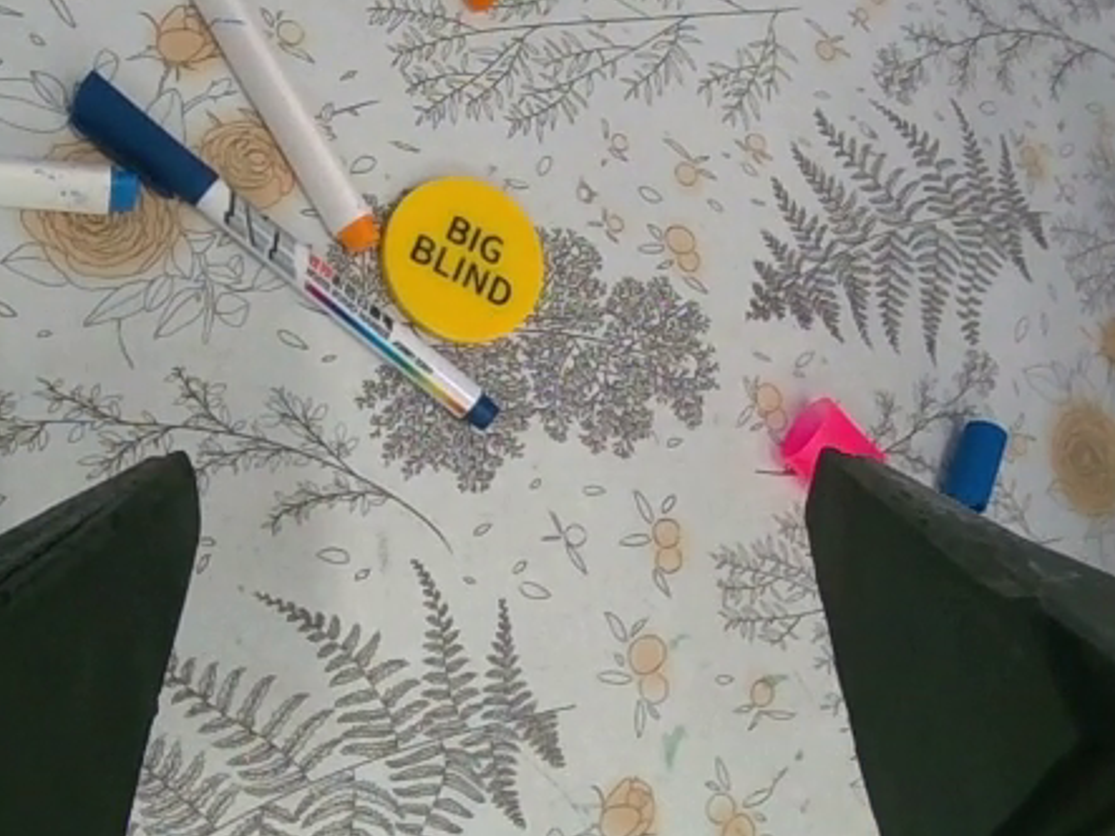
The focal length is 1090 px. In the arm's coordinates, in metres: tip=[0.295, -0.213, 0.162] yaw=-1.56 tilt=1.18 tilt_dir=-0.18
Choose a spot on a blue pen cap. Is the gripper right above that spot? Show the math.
Blue pen cap: pixel (982, 439)
Going straight down, the gripper lands at: (261, 554)
Offset right in the image ≈ 0.249 m
Offset up in the image ≈ 0.048 m
Image right, in the arm's axes = (cos(yaw), sin(yaw)) = (cos(-1.56), sin(-1.56)) = (0.011, -1.000)
Image up, in the arm's axes = (-sin(yaw), cos(yaw)) = (1.000, 0.011)
Move = offset right × image right + offset up × image up = 0.249 × (0.011, -1.000) + 0.048 × (1.000, 0.011) = (0.051, -0.248) m
Target = tip + move = (0.295, -0.213) + (0.051, -0.248) = (0.346, -0.461) m
Distance to move = √(0.051² + (-0.248)²) = 0.253 m
Lined up (within 0.02 m)? 0.253 ≥ 0.02, so no
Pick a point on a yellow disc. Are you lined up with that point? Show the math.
Yellow disc: pixel (456, 245)
Going straight down, the gripper lands at: (261, 554)
Offset right in the image ≈ 0.049 m
Offset up in the image ≈ 0.090 m
Image right, in the arm's axes = (cos(yaw), sin(yaw)) = (cos(-1.56), sin(-1.56)) = (0.011, -1.000)
Image up, in the arm's axes = (-sin(yaw), cos(yaw)) = (1.000, 0.011)
Move = offset right × image right + offset up × image up = 0.049 × (0.011, -1.000) + 0.090 × (1.000, 0.011) = (0.091, -0.048) m
Target = tip + move = (0.295, -0.213) + (0.091, -0.048) = (0.386, -0.261) m
Distance to move = √(0.091² + (-0.048)²) = 0.103 m
Lined up (within 0.02 m)? 0.103 ≥ 0.02, so no
